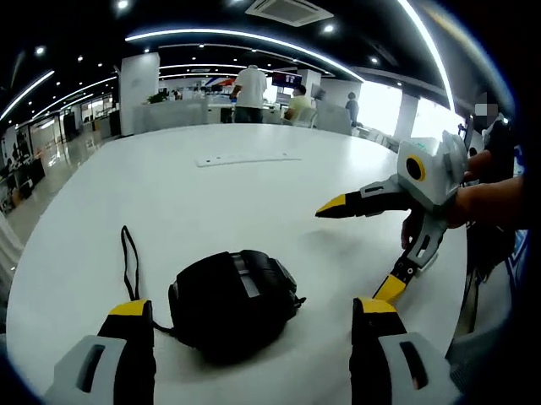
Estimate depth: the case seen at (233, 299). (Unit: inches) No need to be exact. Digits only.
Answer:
3
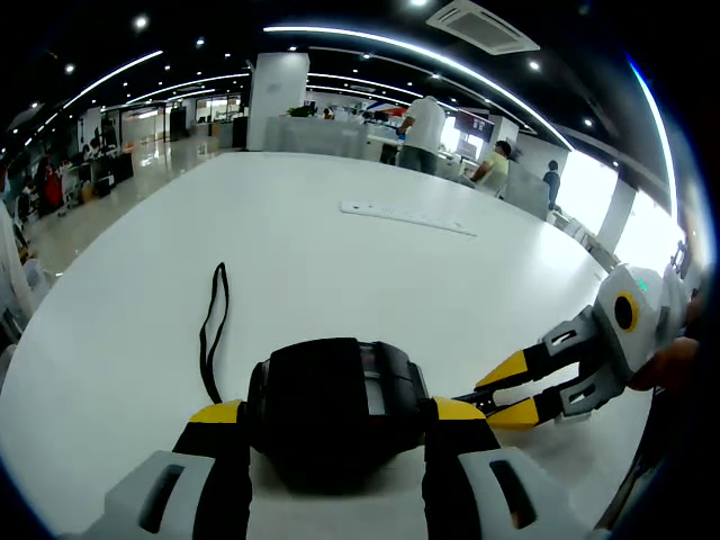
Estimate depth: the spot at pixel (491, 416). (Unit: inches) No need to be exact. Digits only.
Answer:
5
